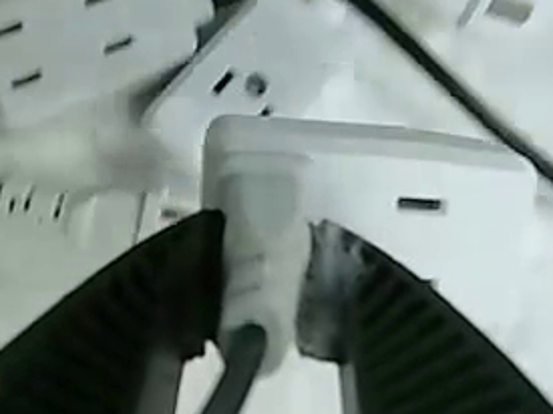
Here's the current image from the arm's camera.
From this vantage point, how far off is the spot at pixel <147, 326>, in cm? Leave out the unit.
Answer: 11.2
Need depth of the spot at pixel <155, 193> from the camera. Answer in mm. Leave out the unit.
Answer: 233
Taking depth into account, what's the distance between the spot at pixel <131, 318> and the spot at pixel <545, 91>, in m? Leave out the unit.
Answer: 0.176
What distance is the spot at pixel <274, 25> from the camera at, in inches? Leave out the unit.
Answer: 9.1
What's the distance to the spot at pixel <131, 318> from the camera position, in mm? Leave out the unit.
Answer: 113
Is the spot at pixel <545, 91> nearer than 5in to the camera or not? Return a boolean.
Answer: False
